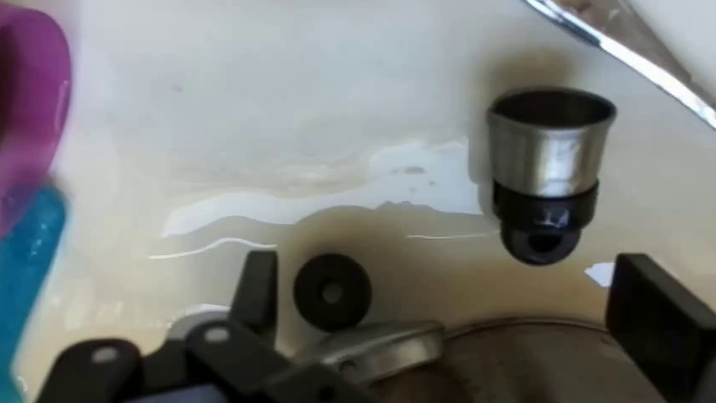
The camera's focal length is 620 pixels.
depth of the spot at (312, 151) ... 0.232 metres.
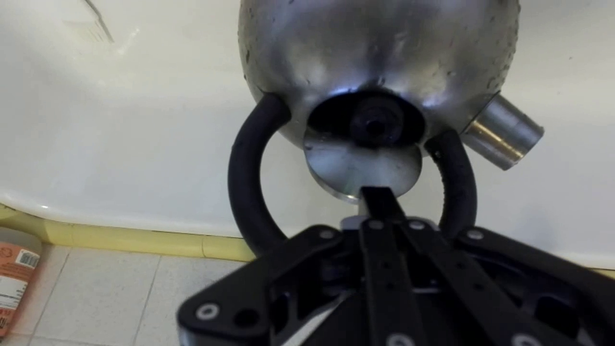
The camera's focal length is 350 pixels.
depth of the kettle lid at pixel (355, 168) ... 0.173 metres.
